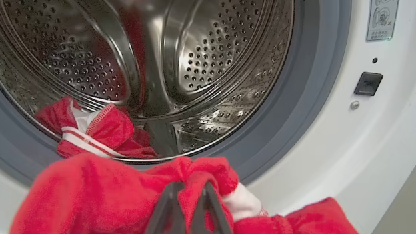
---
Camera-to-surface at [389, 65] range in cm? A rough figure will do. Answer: 29 centimeters
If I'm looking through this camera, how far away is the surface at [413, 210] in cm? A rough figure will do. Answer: 89 centimeters
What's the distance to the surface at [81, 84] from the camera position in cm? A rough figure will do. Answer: 56 centimeters
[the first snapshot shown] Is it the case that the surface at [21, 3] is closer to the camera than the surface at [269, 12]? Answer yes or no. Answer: yes
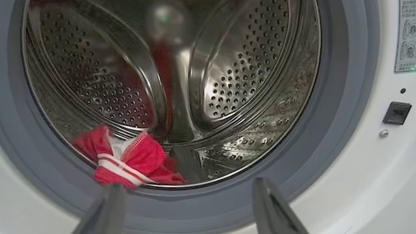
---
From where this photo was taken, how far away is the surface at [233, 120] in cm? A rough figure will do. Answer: 66 centimeters
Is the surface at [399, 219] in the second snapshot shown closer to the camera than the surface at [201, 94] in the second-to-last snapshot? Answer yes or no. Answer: yes
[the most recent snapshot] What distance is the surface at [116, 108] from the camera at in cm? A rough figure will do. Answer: 59 centimeters
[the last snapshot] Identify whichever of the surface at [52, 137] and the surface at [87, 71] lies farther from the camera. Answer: the surface at [87, 71]
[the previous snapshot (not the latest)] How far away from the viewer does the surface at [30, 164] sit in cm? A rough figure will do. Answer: 28 centimeters
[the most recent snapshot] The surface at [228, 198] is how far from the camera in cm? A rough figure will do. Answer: 35 centimeters
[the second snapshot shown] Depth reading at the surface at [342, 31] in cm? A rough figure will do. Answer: 27 centimeters
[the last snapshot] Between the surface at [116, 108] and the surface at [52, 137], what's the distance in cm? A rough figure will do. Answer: 28 centimeters
